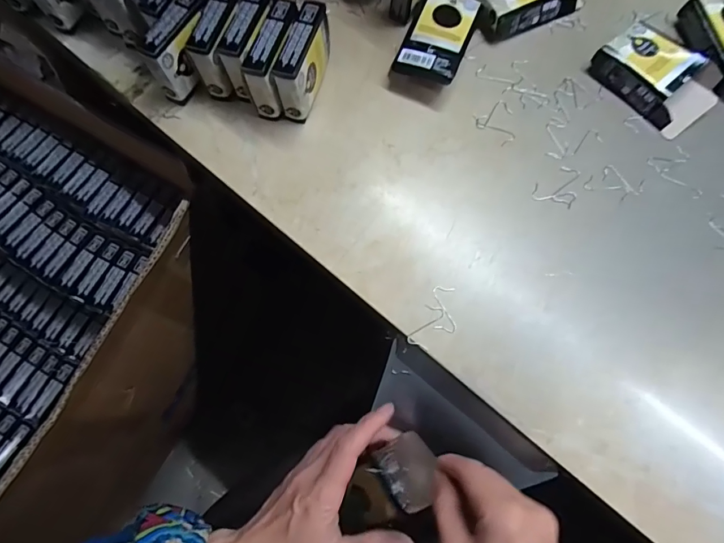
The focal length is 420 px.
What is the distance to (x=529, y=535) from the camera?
237mm

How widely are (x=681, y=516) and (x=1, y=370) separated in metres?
0.65

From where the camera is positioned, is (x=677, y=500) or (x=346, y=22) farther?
(x=346, y=22)

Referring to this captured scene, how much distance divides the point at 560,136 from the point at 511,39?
0.11 m

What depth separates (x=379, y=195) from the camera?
0.35m

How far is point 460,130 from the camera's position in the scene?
1.223 feet

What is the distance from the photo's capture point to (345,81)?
382mm

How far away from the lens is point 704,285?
331 millimetres

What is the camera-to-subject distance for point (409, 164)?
36.3 centimetres

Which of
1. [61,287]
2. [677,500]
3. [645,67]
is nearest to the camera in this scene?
[677,500]

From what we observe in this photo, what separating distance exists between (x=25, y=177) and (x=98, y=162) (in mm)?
84

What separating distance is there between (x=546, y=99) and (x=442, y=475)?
12.93 inches

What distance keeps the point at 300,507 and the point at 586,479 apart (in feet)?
0.64

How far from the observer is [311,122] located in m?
0.37

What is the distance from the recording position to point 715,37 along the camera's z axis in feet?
1.24

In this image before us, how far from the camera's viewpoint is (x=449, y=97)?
38.3cm

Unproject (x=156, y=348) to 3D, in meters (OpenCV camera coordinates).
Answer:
(-0.228, 0.086, 0.471)

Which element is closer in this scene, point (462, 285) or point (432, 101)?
point (462, 285)

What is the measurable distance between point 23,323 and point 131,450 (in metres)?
0.21

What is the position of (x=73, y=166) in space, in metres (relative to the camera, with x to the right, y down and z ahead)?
(-0.327, -0.119, 0.487)

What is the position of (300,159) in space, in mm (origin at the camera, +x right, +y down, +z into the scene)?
(-51, -94, 361)

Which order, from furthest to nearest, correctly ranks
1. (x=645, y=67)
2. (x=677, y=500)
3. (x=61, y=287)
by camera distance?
(x=61, y=287) → (x=645, y=67) → (x=677, y=500)
